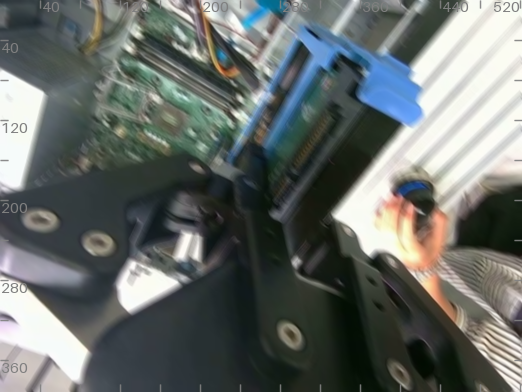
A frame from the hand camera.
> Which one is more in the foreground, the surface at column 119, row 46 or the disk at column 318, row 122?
The disk at column 318, row 122
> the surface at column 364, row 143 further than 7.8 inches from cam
No
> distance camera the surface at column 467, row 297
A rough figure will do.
30 inches
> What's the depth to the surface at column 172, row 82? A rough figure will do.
17 inches
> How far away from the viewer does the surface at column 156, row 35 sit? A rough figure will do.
16 inches
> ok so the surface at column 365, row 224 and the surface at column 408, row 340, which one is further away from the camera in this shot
The surface at column 365, row 224
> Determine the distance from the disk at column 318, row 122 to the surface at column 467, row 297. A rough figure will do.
33 inches
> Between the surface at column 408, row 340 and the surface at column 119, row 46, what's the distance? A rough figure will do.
18 inches
